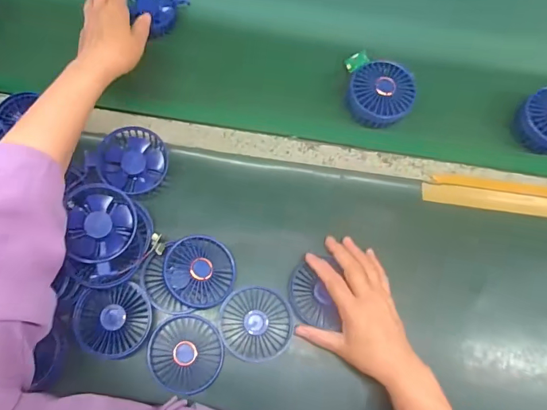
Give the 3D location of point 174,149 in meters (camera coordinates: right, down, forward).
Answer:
(-0.130, -0.072, 0.520)

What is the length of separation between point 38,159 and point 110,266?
0.151m

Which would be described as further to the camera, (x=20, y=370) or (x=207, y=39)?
(x=207, y=39)

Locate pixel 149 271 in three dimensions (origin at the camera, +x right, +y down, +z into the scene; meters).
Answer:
(-0.148, 0.079, 0.461)

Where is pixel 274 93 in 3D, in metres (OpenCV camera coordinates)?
(-0.002, -0.200, 0.745)

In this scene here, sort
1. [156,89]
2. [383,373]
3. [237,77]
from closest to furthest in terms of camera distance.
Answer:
1. [383,373]
2. [156,89]
3. [237,77]

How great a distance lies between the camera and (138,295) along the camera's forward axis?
0.452 m

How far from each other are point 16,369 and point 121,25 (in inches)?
14.68

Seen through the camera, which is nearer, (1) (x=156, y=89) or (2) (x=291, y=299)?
(2) (x=291, y=299)

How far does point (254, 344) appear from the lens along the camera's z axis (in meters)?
0.470

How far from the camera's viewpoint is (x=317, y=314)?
48.3 centimetres

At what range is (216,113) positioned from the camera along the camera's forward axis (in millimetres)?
705

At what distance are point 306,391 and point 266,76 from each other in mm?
522

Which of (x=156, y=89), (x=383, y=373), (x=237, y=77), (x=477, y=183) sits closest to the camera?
(x=383, y=373)

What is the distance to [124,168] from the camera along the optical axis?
490mm

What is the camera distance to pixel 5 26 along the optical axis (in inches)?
28.49

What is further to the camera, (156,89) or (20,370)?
(156,89)

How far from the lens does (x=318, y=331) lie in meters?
0.477

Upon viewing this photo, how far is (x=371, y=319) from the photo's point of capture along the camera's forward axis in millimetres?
441

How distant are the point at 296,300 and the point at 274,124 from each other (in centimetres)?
38.1

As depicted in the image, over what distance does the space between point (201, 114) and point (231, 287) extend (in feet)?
1.097

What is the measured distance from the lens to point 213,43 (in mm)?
677

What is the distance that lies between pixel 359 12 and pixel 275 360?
598 mm
